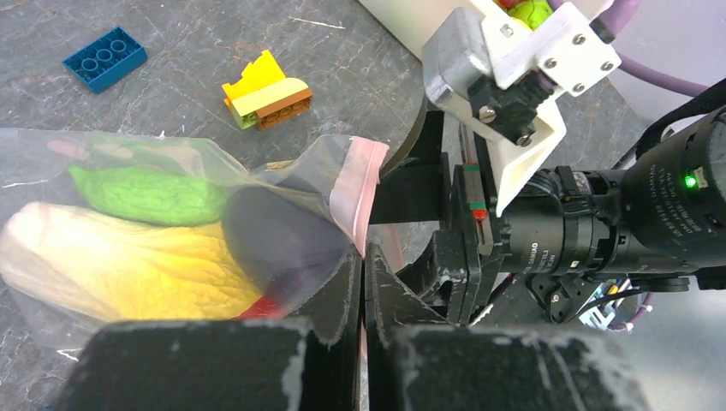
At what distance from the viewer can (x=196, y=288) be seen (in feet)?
1.047

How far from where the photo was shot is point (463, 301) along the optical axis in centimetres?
15.5

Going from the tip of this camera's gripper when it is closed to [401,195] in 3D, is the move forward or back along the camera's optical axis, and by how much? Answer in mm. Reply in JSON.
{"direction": "forward", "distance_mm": 94}

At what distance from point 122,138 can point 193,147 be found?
0.211ft

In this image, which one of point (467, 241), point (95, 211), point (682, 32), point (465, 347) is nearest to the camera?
point (465, 347)

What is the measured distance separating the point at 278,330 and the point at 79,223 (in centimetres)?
38.8

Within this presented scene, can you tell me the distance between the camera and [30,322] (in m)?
0.303

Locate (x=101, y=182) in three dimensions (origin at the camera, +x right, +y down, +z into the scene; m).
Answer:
(-0.256, -0.023, 0.352)

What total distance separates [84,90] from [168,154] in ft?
0.337

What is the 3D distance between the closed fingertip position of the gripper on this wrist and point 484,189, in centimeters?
6.2

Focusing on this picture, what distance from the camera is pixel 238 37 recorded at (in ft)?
1.382

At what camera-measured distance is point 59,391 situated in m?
0.300

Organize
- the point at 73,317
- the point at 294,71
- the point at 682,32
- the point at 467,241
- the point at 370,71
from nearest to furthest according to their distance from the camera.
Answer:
the point at 467,241 → the point at 73,317 → the point at 294,71 → the point at 370,71 → the point at 682,32

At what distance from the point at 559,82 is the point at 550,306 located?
39.2 cm

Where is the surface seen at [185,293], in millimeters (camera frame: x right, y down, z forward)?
(-158, 75, 317)

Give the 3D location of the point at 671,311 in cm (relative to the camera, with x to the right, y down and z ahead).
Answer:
(41.8, 14.4, 50.6)

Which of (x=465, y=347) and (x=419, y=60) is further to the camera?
(x=419, y=60)

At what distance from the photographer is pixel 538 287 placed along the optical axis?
447 millimetres

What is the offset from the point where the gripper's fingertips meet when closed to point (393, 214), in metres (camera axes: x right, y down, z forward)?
(0.019, -0.013, 0.104)

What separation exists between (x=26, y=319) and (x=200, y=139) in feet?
0.694

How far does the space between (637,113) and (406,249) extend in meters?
0.489

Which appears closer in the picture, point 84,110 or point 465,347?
point 465,347

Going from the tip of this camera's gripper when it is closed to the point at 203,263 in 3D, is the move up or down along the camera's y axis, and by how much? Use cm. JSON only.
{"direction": "down", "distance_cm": 3.1}

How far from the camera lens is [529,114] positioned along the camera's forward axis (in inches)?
4.92

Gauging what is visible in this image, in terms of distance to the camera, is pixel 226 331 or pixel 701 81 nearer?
pixel 226 331

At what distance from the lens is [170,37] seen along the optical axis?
0.398 metres

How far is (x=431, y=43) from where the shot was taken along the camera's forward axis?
13.6 centimetres
